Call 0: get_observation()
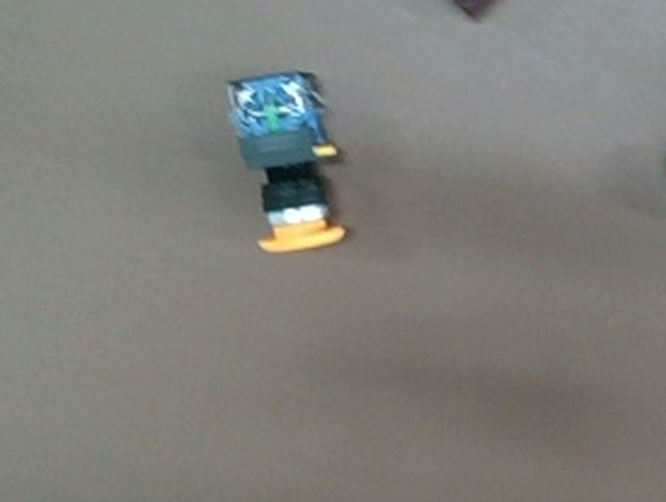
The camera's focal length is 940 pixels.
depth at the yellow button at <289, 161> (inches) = 17
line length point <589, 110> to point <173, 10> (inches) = 8
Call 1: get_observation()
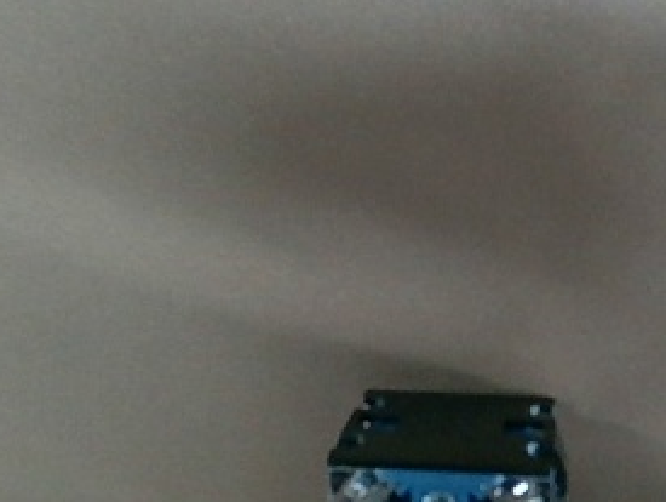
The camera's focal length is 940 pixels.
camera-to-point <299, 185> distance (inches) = 6
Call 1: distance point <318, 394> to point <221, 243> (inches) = 1
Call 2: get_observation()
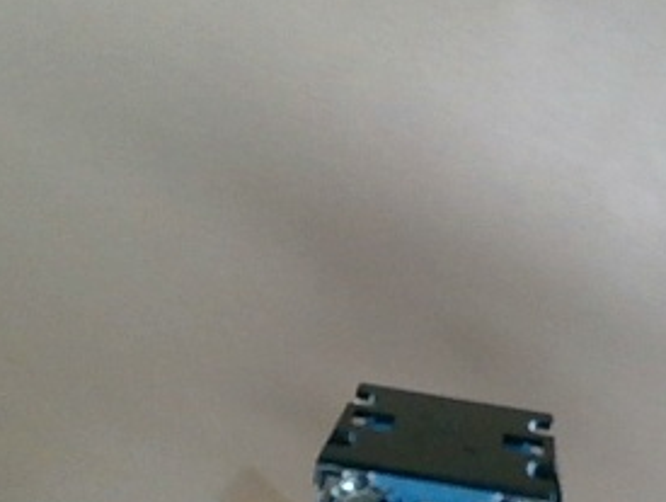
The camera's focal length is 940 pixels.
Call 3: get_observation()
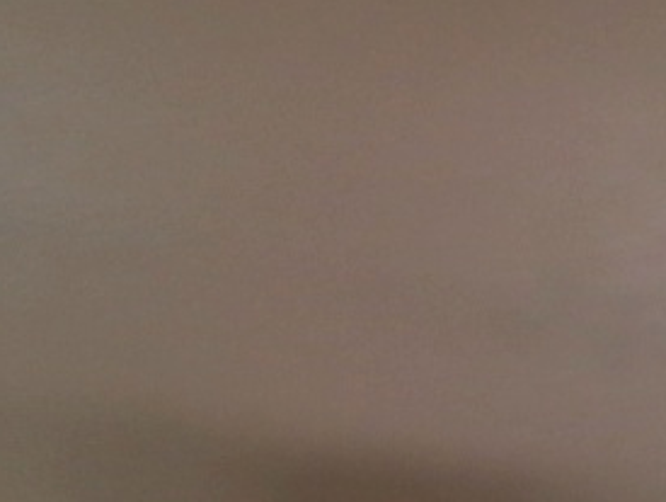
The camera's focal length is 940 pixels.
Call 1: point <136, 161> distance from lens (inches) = 6
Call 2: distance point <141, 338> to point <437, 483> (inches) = 13
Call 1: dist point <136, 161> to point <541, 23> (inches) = 3
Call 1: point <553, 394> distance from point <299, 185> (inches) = 2
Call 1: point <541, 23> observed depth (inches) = 5
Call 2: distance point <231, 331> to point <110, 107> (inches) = 4
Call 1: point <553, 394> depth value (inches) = 6
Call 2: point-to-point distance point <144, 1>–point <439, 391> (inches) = 8
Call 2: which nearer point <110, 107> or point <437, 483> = point <437, 483>
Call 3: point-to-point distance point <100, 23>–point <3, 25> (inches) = 2
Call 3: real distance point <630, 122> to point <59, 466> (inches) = 14
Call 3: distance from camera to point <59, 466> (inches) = 21
